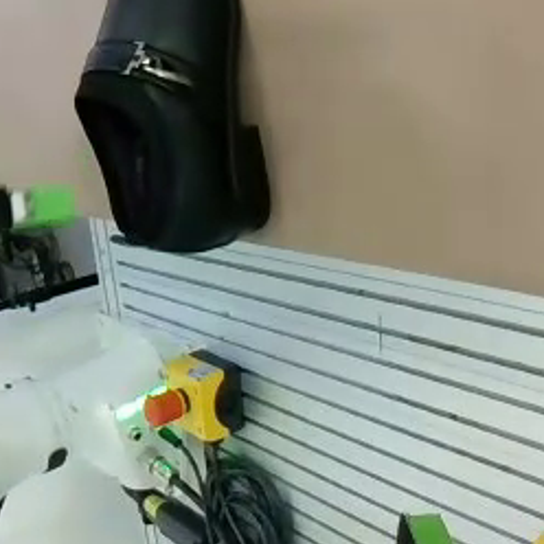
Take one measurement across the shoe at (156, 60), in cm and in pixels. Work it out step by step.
Actual span ≈ 10.2 cm
Edges: (83, 72), (237, 47)
Span in the image = sqrt((237 - 83)^2 + (72 - 47)^2) = 156 px
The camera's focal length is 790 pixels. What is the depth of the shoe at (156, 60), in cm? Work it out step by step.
Depth = focal length * actual span / span in the image = 790 * 10.2 / 156 = 51.7 cm
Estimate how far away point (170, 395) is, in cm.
87.0
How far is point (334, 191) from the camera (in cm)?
48.0
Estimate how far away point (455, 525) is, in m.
0.654
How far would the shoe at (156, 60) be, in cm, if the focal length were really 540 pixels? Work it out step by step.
Depth = focal length * actual span / span in the image = 540 * 10.2 / 156 = 35.3 cm
